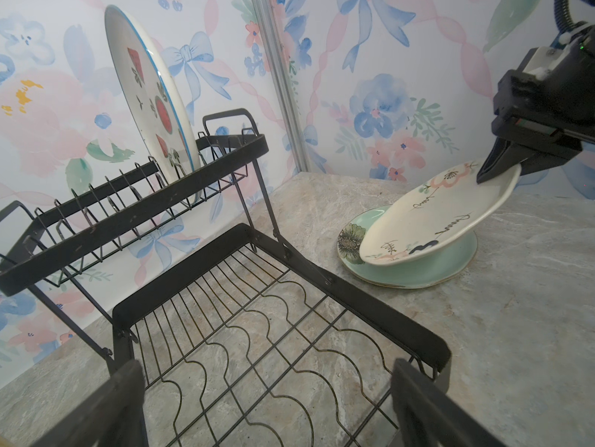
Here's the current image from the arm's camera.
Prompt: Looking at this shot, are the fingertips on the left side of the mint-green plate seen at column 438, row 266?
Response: Yes

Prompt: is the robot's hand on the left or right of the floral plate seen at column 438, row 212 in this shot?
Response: Left

